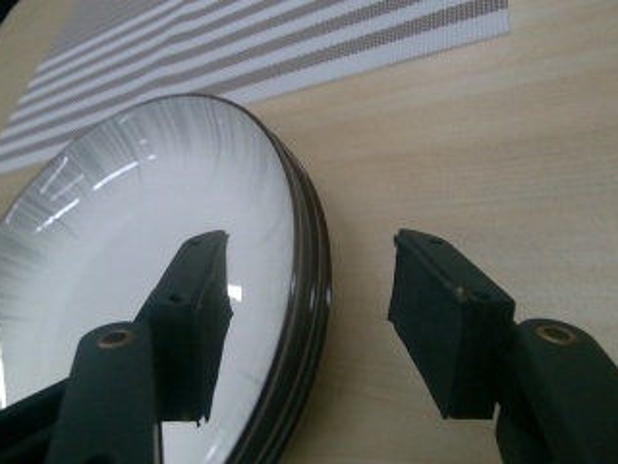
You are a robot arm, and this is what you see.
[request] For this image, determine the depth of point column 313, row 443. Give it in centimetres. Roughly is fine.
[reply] 14 cm or so.
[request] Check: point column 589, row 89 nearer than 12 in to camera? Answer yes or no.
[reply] Yes
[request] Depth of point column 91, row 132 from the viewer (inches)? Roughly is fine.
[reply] About 8 in from the camera.
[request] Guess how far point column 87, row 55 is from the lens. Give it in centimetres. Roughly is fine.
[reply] Estimated at 38 cm.
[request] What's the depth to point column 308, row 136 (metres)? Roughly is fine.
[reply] I'd estimate 0.21 m.
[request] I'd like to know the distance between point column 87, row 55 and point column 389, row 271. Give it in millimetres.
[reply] ~380 mm
